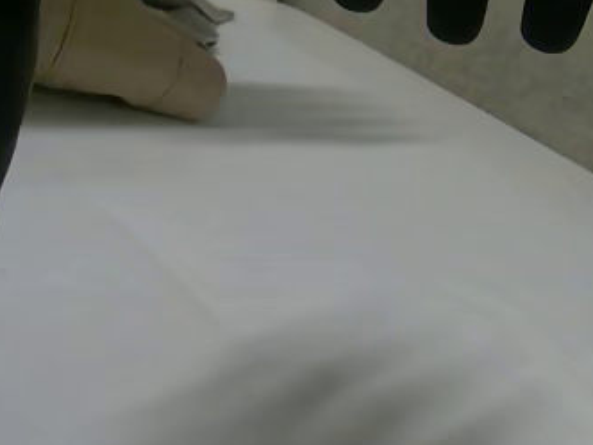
**Question:** Quick one: depth of the point at (134, 106)?
(A) 0.83 m
(B) 0.44 m
**Answer:** B

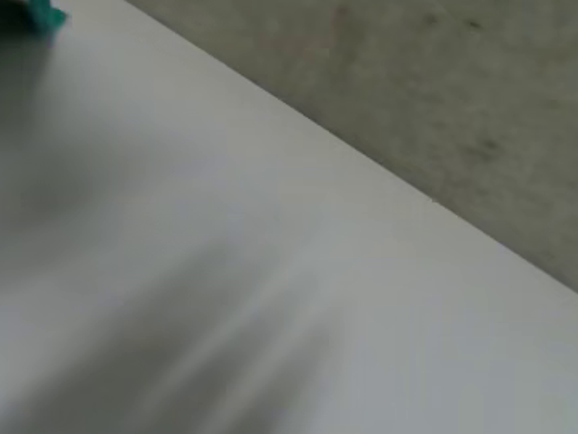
**Question:** Quick one: depth of the point at (56, 118)?
(A) 0.42 m
(B) 0.82 m
**Answer:** A

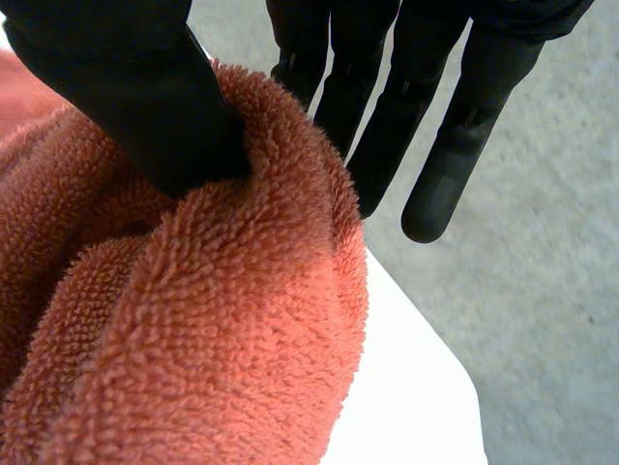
**Question:** Quick one: depth of the point at (546, 215)?
(A) 2.51 m
(B) 0.94 m
(C) 0.57 m
(D) 1.53 m
**Answer:** C

